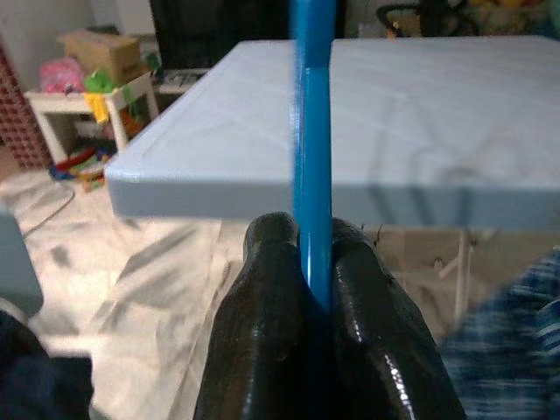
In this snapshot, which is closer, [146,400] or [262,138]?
[262,138]

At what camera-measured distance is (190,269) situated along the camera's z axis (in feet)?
4.054

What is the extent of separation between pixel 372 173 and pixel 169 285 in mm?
1038

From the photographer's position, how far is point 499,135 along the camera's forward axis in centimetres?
34.8

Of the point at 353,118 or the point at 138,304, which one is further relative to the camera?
the point at 138,304

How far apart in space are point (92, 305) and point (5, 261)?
2.374ft

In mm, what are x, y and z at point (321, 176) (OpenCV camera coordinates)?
(9, -8, 83)

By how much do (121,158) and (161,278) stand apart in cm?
96.9

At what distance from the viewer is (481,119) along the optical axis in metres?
0.383

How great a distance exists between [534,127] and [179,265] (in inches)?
44.27

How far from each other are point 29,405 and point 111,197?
171 millimetres

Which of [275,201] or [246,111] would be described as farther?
[246,111]

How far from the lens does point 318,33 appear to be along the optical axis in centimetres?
8.8

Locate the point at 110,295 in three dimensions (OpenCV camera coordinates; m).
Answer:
(-0.560, 0.280, 1.150)

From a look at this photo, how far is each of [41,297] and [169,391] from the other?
1.596 feet

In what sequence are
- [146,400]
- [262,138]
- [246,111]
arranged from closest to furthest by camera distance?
[262,138], [246,111], [146,400]

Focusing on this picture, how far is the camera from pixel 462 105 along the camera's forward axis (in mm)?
423

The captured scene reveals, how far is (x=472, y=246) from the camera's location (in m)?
0.783

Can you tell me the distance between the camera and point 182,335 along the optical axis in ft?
3.323

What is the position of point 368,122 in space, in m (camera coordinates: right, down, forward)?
(0.092, -0.094, 0.379)

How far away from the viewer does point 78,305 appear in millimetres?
1120

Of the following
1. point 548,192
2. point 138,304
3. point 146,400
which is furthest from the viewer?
point 138,304

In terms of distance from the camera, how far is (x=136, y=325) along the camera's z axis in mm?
1047
